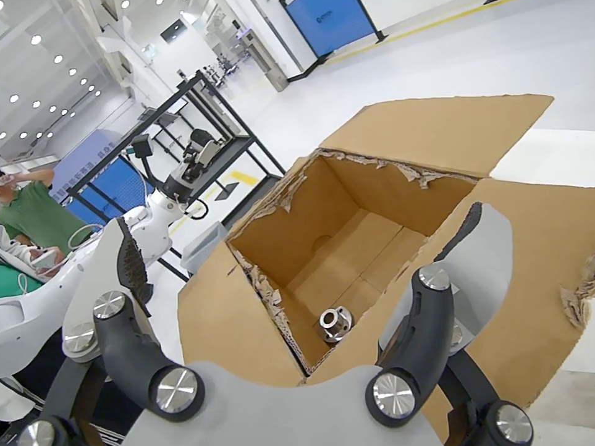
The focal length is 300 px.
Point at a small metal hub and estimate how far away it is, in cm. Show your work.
Location: (335, 322)
Opposite edges: (322, 336), (347, 310)
Apparent size = sqrt((347 - 322)**2 + (336 - 310)**2) = 36 px
Real size ~ 5.2 cm
Depth = focal length * real size / apparent size = 300 * 5.2 / 36 = 43.3 cm
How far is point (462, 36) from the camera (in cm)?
230.2
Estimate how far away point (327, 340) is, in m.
0.424
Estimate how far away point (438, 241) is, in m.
0.239
